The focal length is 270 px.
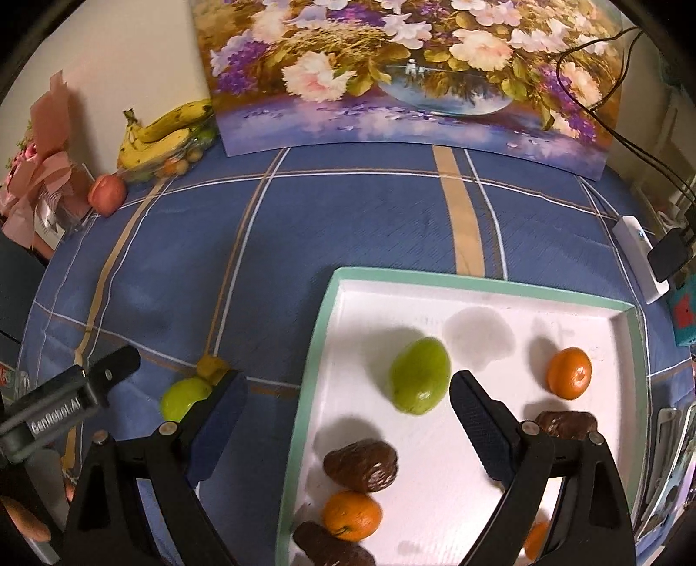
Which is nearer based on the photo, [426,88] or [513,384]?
[513,384]

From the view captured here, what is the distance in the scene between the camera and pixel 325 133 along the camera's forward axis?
30.0 centimetres

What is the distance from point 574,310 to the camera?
0.564ft

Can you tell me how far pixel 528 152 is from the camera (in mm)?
262

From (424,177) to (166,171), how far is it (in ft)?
1.316

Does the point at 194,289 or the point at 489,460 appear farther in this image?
the point at 194,289

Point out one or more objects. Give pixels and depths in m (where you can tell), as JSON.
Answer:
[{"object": "white power strip", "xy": [640, 257]}, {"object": "white tray", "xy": [313, 348], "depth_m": 0.166}, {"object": "flower painting", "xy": [413, 73], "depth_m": 0.221}, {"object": "green fruit", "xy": [419, 375], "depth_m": 0.144}]

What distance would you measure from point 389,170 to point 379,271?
0.154 meters

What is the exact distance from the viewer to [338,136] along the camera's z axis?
302 millimetres

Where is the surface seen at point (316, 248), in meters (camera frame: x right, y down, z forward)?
(-0.027, -0.044, 0.230)

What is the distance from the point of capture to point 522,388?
0.522ft

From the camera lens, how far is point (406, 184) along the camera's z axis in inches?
10.03

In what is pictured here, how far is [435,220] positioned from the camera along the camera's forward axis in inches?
8.93

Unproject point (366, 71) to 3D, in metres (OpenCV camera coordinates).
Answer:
(0.023, -0.265, 0.227)

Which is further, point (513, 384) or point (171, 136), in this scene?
point (171, 136)

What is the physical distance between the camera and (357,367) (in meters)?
0.182

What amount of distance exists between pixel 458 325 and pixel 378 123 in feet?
0.855

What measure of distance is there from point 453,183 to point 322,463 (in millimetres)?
284
